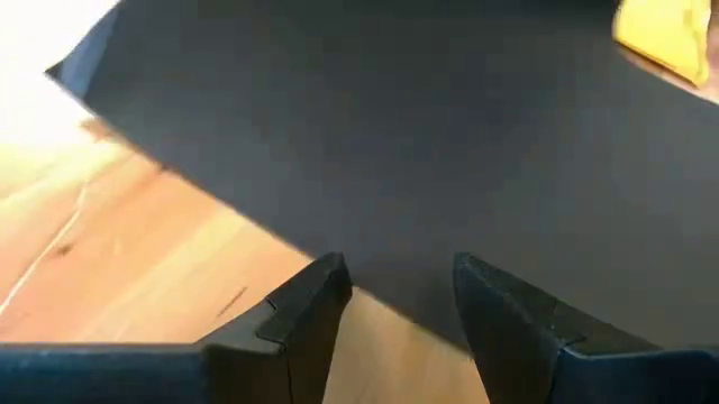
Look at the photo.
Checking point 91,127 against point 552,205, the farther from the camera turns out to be point 552,205.
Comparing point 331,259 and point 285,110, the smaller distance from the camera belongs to point 331,259.
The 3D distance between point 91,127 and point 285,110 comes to 61 mm.
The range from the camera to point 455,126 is 150 mm.
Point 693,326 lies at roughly 122 mm from the camera.
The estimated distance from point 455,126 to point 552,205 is 49 mm.
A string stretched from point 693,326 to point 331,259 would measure 126 mm.
